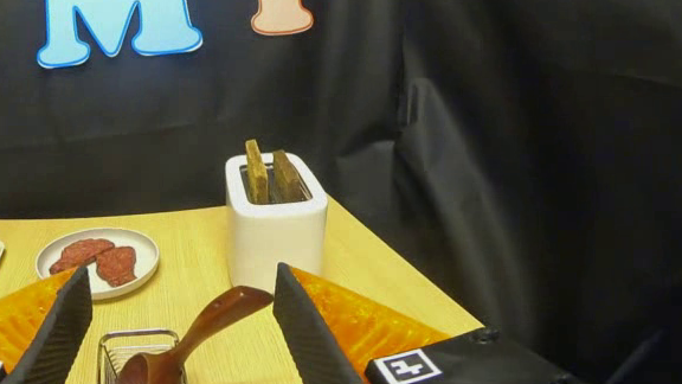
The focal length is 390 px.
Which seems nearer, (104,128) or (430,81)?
(104,128)

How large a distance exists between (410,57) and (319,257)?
2.291 ft

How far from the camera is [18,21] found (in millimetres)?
489

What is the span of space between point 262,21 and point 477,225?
77.1cm

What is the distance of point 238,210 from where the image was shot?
0.456 metres

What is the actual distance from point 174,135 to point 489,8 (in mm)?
801

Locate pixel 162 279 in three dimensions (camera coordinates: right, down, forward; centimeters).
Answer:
(-25.3, 16.0, 52.5)

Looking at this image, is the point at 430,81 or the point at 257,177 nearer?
the point at 257,177

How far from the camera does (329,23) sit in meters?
0.879

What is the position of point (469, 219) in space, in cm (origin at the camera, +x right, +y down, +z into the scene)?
(33.9, 9.4, 95.2)

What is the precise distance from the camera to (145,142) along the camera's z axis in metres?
0.755

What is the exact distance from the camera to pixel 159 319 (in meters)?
0.445

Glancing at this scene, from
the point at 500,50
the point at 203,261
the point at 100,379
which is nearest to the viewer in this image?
the point at 100,379

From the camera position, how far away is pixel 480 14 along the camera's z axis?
30.13 inches

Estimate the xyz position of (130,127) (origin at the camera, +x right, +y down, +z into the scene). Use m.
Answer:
(-0.449, -0.151, 0.723)

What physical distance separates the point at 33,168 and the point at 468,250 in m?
1.058

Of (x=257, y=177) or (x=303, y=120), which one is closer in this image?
(x=257, y=177)

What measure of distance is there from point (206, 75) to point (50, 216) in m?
0.534

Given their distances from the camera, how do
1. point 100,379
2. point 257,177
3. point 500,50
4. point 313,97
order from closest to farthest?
point 100,379 < point 257,177 < point 500,50 < point 313,97

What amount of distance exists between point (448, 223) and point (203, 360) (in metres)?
0.720

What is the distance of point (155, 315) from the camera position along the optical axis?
449 millimetres

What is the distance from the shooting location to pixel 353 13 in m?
0.892

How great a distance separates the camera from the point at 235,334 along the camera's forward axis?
43.8cm
